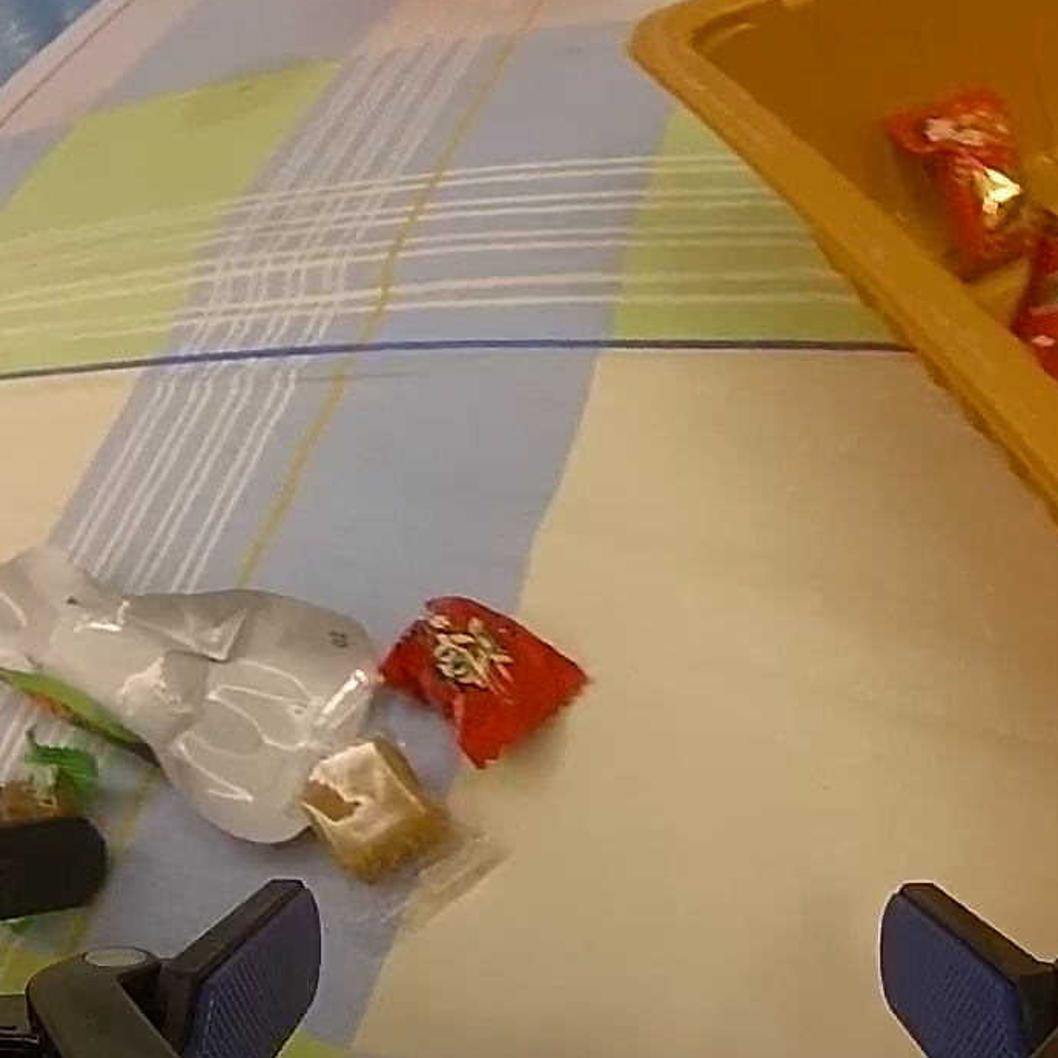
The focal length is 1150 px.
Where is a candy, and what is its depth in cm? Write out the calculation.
Position in the image: (469, 662)
Opposite edges: (421, 617), (537, 727)
Apparent span = sqrt((537 - 421)^2 + (727 - 617)^2) = 160 px
Actual span ≈ 3.0 cm
Depth = focal length * actual span / apparent span = 1150 * 3.0 / 160 = 21.6 cm
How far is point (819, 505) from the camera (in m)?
0.235
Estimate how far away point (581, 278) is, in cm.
29.6
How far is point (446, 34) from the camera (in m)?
0.410
